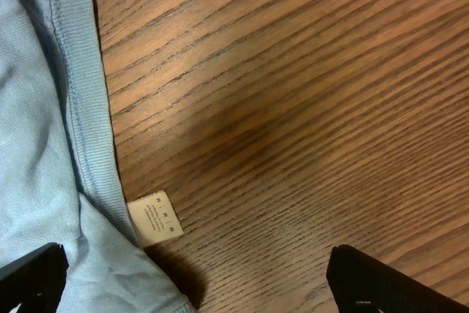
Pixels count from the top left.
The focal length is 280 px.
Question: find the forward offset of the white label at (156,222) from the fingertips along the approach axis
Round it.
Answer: 5 cm

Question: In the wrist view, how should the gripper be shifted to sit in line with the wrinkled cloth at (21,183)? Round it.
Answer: left 8 cm and up 0 cm

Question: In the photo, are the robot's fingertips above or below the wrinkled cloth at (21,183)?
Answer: below

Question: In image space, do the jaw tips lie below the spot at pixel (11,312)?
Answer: no

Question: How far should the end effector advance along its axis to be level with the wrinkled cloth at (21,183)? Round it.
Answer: 4 cm

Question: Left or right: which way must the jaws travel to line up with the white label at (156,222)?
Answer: left

